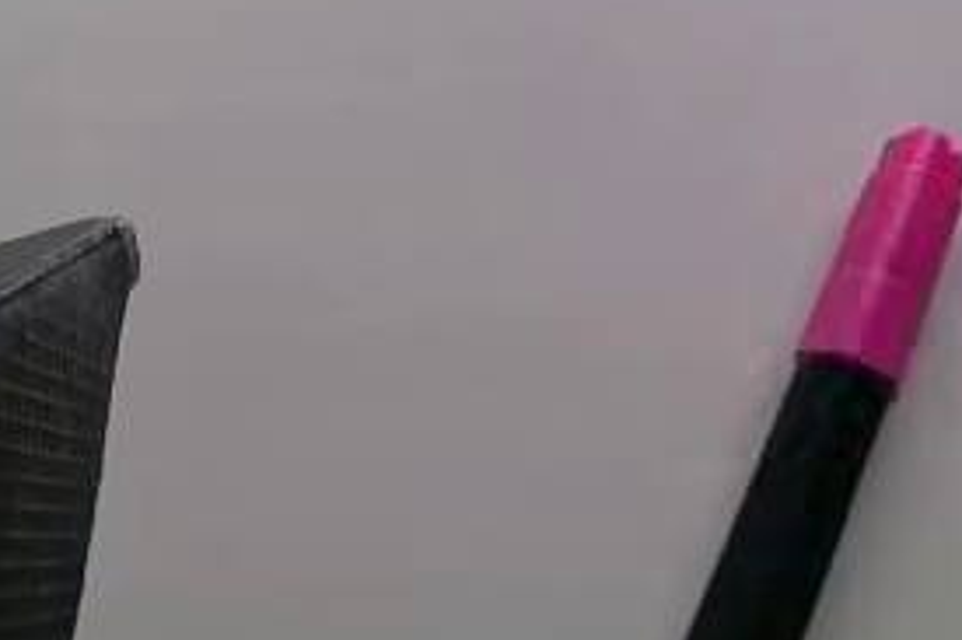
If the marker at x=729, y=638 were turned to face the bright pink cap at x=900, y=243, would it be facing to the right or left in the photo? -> right
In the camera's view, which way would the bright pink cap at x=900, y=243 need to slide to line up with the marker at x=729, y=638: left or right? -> left
